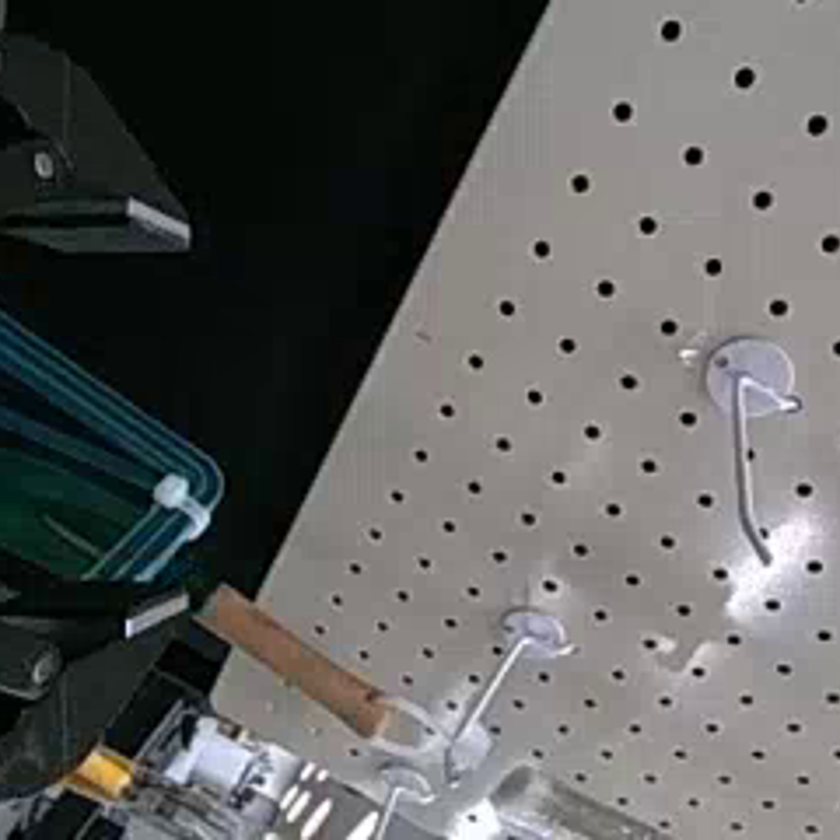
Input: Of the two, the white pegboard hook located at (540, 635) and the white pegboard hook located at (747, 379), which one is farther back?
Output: the white pegboard hook located at (540, 635)
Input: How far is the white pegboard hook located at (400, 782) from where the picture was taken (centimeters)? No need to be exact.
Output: 48 cm
